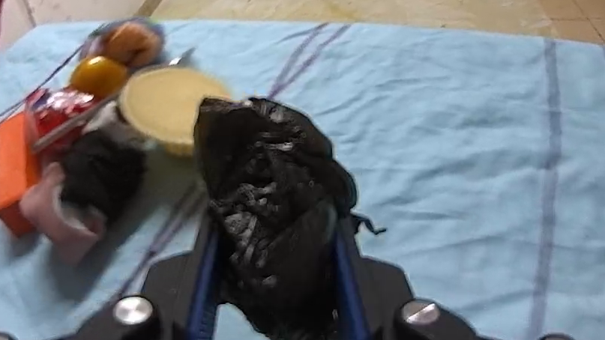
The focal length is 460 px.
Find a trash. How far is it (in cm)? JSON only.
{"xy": [280, 194], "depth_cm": 10.7}
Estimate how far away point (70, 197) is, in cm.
19.9
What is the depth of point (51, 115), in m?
0.257
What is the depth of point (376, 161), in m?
0.224
